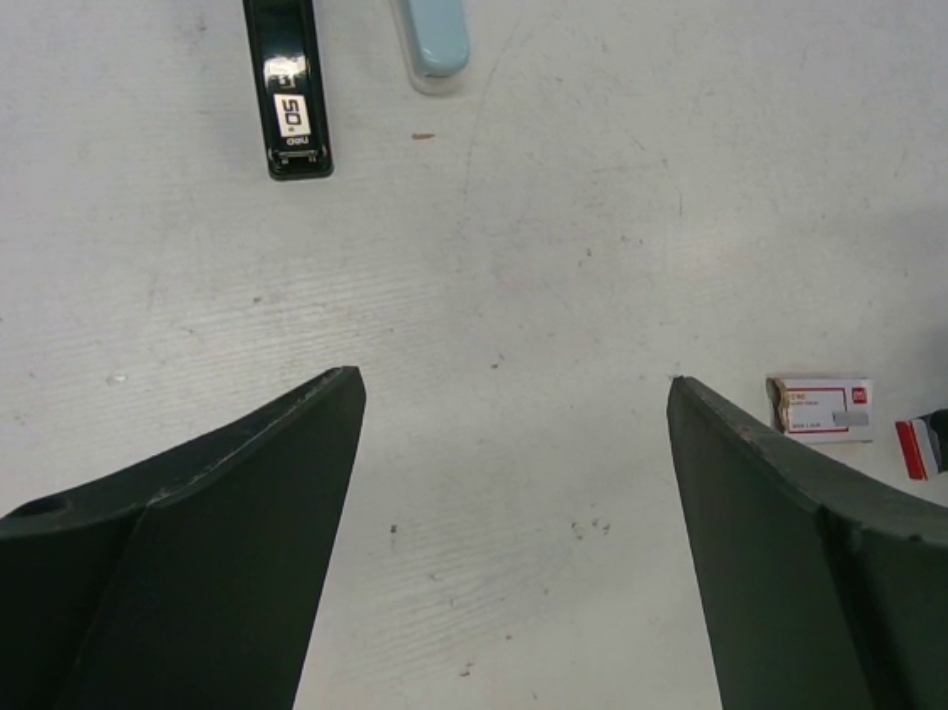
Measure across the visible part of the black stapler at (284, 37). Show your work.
Real size ~ 3.1 cm
Endpoints: (250, 42), (315, 33)
Size in pixels = sqrt((315 - 250)**2 + (42 - 33)**2) = 66 px
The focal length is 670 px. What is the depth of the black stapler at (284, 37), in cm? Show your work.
Depth = focal length * real size / size in pixels = 670 * 3.1 / 66 = 31.5 cm
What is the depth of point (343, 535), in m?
0.324
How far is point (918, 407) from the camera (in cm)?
42.5
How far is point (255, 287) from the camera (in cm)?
32.9
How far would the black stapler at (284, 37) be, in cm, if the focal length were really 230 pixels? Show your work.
Depth = focal length * real size / size in pixels = 230 * 3.1 / 66 = 10.8 cm
